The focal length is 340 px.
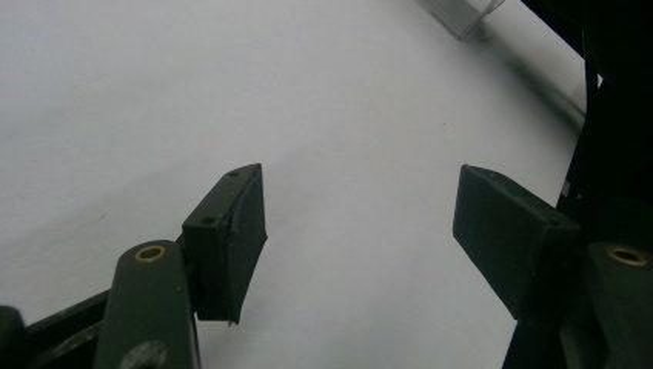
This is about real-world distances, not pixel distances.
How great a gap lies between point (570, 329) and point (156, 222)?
0.470 feet

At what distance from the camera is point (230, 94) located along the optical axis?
7.43 inches

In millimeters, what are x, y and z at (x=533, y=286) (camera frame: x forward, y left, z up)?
(74, -46, -23)

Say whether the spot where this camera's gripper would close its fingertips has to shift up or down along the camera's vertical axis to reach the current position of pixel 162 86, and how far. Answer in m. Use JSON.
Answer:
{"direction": "up", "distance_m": 0.053}

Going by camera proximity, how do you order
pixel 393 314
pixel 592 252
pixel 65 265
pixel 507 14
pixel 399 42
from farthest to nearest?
1. pixel 507 14
2. pixel 399 42
3. pixel 393 314
4. pixel 65 265
5. pixel 592 252

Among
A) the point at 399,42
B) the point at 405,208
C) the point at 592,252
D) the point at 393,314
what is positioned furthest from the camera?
the point at 399,42

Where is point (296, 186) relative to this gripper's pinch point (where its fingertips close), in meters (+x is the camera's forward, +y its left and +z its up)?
(0.068, 0.026, 0.001)

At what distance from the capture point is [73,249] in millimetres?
125

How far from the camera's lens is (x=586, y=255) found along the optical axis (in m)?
0.068

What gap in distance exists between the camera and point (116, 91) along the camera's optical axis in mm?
161

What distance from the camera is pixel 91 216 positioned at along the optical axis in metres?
0.132

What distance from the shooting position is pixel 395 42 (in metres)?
0.287

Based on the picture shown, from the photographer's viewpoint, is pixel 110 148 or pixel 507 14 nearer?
pixel 110 148

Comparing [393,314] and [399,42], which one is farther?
[399,42]

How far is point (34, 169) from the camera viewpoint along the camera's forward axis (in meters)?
0.131

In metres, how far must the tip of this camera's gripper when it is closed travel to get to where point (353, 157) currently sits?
0.096

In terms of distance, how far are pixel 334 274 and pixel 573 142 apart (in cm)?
32.2

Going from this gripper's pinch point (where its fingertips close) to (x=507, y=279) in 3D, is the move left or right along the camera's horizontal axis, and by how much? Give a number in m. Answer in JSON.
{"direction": "right", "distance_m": 0.035}

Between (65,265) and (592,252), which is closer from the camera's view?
(592,252)

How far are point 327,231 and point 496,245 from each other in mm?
98

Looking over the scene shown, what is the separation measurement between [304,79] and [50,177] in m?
0.145

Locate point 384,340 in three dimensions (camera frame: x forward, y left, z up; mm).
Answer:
(160, -28, -75)

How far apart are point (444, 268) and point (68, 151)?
0.197m

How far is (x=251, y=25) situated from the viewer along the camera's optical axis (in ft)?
0.727

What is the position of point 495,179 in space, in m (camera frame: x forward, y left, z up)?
(0.093, -0.047, 0.002)

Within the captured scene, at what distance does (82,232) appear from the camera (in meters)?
0.128

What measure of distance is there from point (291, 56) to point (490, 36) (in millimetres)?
272
